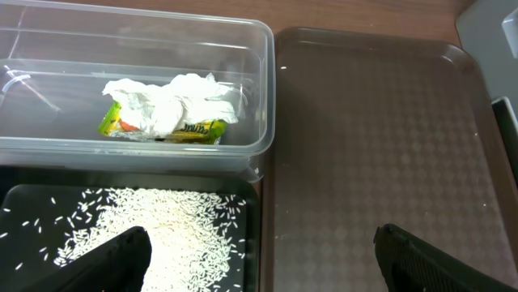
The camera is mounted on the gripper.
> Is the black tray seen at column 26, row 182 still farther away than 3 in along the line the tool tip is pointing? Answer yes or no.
Yes
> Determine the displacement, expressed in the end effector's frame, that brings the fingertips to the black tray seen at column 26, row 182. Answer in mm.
Left: 242 mm; down: 80 mm; forward: 153 mm
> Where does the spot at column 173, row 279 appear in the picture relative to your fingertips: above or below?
Below
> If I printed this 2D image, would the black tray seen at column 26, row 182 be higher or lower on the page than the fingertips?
Higher
